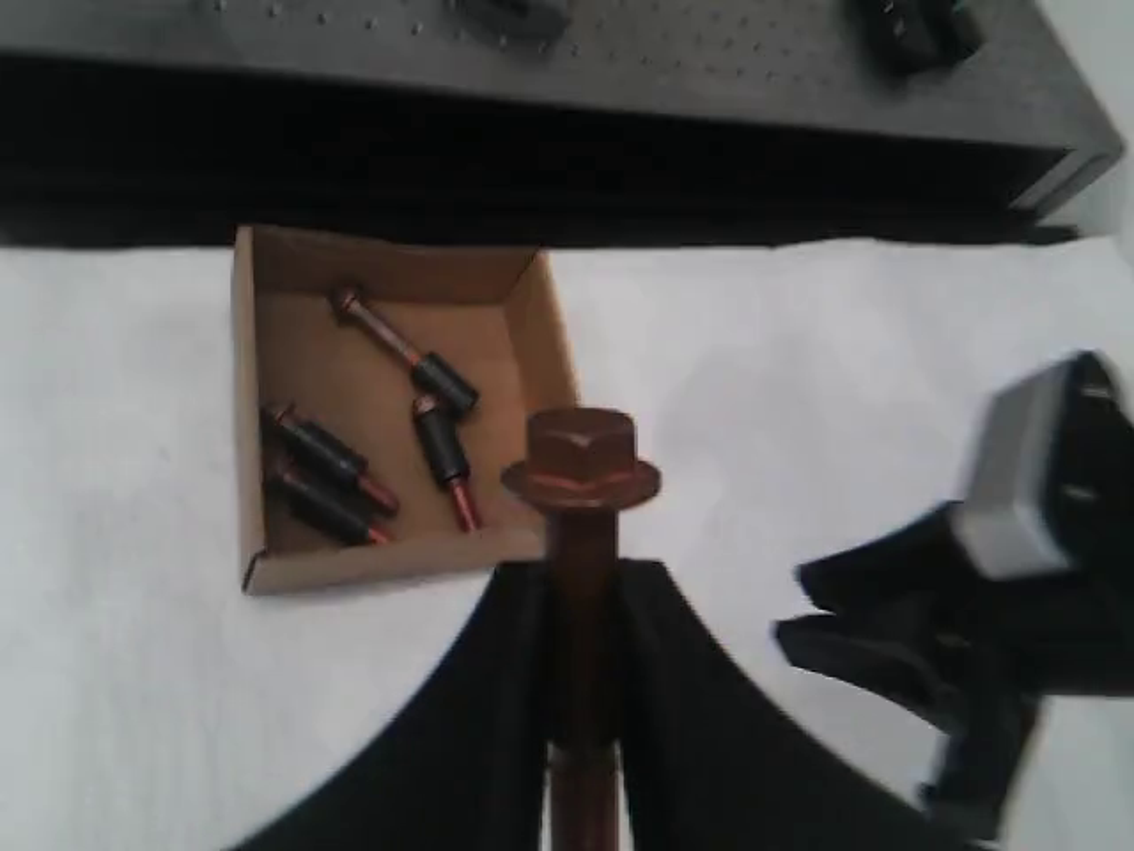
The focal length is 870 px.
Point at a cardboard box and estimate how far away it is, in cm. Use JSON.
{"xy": [479, 305], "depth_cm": 48.2}
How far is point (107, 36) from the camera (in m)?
0.40
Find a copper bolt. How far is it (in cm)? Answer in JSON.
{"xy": [580, 474], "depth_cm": 10.3}
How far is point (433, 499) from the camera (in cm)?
42.0
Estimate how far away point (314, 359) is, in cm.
42.8
